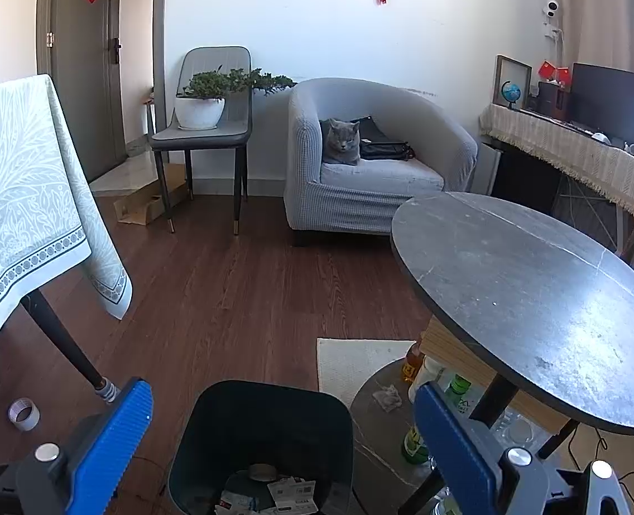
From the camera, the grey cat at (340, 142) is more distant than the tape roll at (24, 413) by 0.583 metres.
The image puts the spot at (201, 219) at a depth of 1.569 metres.
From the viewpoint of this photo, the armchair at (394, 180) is 1.212 metres away.
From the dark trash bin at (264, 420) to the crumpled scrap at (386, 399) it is 0.260 metres.
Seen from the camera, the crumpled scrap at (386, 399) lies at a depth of 0.635 metres.
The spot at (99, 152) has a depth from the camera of 2.136 metres.
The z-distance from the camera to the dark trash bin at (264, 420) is 0.508 metres.
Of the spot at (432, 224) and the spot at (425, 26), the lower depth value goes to the spot at (432, 224).
